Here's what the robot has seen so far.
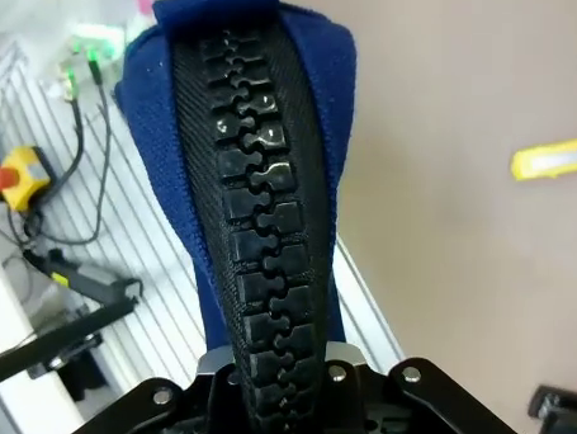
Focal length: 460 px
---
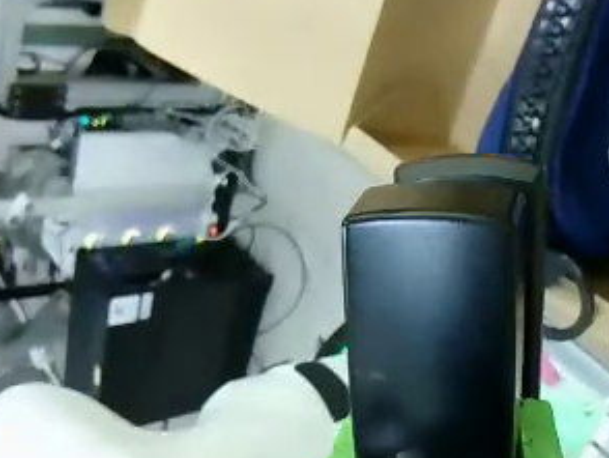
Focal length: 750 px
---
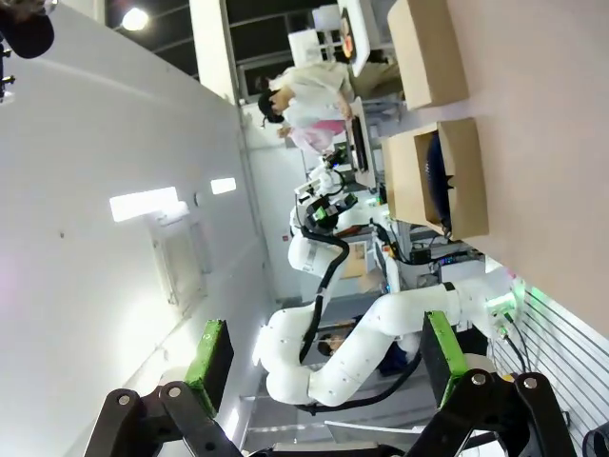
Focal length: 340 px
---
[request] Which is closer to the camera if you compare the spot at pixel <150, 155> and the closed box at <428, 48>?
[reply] closed box at <428, 48>
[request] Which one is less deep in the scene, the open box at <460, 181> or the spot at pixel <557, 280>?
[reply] spot at pixel <557, 280>
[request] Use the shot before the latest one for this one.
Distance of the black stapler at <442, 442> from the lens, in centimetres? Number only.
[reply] 11.3
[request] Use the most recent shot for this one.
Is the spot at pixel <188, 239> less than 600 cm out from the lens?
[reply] Yes.
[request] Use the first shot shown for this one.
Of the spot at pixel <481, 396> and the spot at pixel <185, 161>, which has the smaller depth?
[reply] spot at pixel <185, 161>
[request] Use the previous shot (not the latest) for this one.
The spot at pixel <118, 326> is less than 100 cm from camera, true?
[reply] No.
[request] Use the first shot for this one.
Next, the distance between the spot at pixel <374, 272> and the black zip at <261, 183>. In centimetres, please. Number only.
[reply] 33.3
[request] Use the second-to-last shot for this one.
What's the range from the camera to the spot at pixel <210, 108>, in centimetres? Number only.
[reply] 213.0
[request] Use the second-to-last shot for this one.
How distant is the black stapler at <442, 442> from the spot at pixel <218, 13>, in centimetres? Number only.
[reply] 36.1
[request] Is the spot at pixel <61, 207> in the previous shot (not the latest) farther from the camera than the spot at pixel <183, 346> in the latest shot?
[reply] No.
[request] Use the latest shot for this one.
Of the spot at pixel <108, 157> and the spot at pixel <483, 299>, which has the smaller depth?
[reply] spot at pixel <483, 299>
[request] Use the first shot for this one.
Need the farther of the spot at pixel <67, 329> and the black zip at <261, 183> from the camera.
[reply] spot at pixel <67, 329>
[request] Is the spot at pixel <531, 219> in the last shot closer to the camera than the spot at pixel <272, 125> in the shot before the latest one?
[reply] Yes.
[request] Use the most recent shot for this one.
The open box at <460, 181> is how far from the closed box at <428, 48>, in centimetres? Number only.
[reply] 27.5
